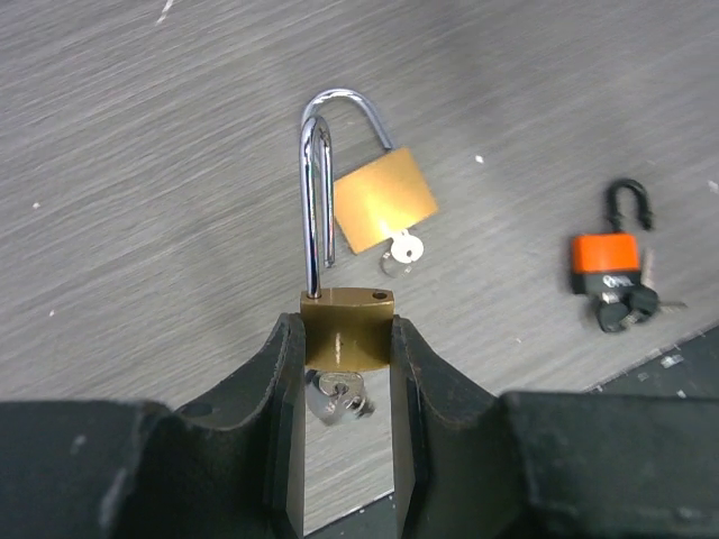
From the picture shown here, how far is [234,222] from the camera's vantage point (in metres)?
0.30

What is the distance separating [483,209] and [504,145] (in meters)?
0.05

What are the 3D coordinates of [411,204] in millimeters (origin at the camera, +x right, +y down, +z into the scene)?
(34, -45, 294)

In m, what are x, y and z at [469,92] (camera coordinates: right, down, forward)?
(0.078, -0.129, 0.315)

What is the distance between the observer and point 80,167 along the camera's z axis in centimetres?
29.3

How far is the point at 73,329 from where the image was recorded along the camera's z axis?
0.965 feet

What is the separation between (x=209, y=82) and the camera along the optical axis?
299mm

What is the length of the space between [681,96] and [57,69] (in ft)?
1.46

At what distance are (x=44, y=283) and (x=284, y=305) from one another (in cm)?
16.1

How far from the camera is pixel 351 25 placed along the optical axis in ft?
1.01

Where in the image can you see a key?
(336,395)

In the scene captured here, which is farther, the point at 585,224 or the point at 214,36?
the point at 585,224

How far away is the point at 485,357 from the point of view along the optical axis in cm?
31.9

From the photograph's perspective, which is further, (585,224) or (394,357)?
(585,224)

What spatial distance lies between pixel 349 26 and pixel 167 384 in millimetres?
279

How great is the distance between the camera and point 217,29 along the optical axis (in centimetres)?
29.9

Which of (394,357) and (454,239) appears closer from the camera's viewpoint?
(394,357)

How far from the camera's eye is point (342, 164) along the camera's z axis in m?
0.31
